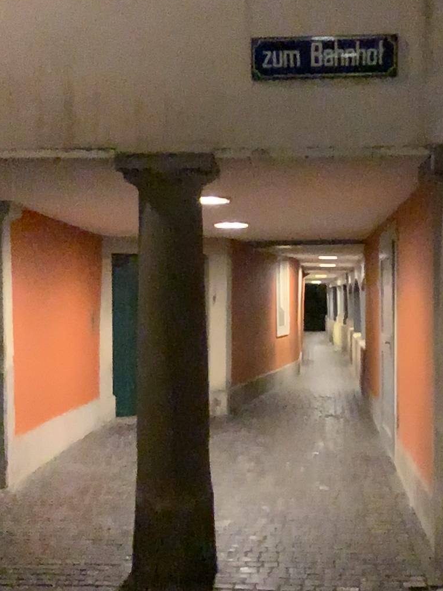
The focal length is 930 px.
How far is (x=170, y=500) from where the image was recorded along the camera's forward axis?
4866mm

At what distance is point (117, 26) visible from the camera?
4.92 m

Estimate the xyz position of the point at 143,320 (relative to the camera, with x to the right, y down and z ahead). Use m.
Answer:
(-0.42, 0.13, 5.00)

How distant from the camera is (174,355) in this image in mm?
4886

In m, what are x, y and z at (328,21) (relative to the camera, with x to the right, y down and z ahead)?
(0.55, -1.42, 4.81)

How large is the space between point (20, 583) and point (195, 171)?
7.53 feet

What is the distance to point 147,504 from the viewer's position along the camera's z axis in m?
4.93

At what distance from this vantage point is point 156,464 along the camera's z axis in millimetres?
4904

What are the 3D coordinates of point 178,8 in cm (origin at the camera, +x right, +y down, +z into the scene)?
(-22, -148, 487)

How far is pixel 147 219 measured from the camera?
4.97m

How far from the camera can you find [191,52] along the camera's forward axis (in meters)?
4.85

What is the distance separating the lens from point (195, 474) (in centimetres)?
489

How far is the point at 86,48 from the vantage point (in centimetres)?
493
